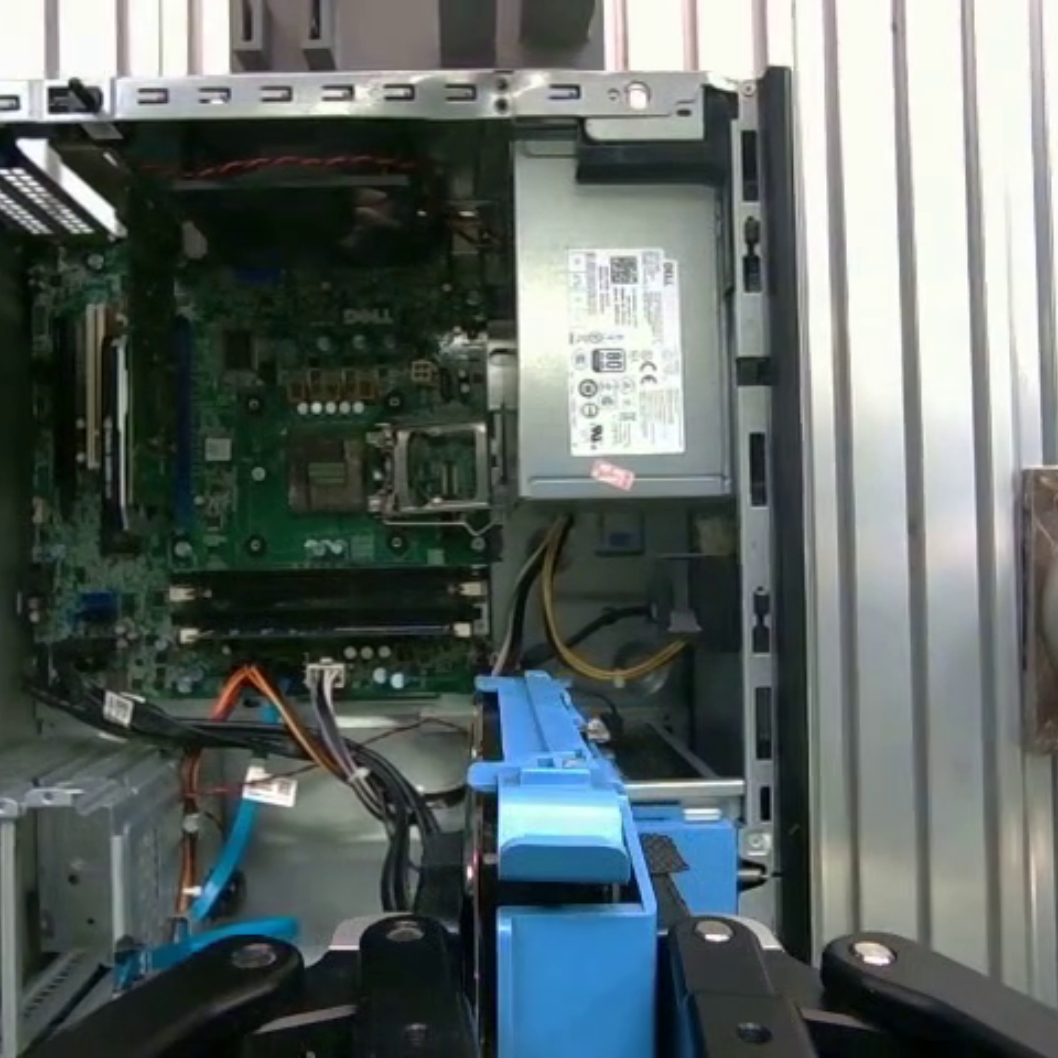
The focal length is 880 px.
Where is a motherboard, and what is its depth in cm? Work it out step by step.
Pixel: (263, 486)
Edges: (33, 467), (494, 474)
Apparent size = √((494 − 33)² + (474 − 467)²) = 461 px
Physical size ≈ 24.5 cm
Distance from the camera = focal length × physical size / apparent size = 880 × 24.5 / 461 = 46.8 cm
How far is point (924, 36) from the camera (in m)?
0.49
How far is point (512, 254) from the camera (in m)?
0.34
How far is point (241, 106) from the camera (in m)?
0.31
